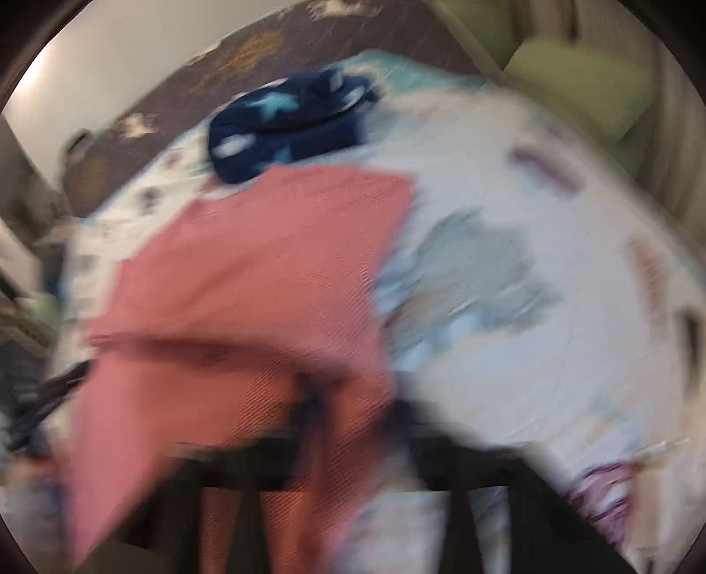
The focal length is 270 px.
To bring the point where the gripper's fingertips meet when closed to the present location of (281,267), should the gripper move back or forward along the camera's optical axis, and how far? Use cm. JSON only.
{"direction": "forward", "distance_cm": 3.7}

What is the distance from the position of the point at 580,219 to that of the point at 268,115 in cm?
33.4

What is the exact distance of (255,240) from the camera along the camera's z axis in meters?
0.193

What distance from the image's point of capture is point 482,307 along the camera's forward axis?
5.16 inches

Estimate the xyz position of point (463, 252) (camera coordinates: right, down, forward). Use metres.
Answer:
(0.066, -0.034, 0.153)

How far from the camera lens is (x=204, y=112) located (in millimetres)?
632

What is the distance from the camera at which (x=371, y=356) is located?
4.76 inches

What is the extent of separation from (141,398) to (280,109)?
296mm

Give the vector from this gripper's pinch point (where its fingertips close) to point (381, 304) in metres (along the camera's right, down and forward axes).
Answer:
(0.013, -0.038, 0.012)

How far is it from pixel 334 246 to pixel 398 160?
5.31 inches

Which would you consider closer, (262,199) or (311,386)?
(311,386)

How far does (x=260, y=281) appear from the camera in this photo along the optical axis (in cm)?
16.2

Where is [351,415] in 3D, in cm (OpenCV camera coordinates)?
(-0.1, 4.1, 9.8)

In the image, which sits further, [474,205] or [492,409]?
[474,205]

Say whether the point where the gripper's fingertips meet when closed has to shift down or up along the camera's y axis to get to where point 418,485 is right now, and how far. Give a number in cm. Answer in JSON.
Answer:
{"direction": "down", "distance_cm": 3.4}

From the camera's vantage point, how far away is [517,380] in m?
0.108

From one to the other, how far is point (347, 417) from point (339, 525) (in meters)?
0.044

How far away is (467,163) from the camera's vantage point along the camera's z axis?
8.95 inches

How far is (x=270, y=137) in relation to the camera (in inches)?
9.95

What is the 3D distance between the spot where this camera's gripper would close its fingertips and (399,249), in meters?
0.083

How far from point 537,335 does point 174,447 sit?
206mm

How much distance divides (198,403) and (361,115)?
317 millimetres

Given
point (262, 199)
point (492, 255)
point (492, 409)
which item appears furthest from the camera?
point (262, 199)

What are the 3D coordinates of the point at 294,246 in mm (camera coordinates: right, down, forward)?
(-40, -41, 175)

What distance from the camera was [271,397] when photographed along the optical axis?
11.3 cm

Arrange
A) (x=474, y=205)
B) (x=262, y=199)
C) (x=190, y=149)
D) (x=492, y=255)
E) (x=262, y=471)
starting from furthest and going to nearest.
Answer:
(x=190, y=149) → (x=262, y=199) → (x=474, y=205) → (x=492, y=255) → (x=262, y=471)
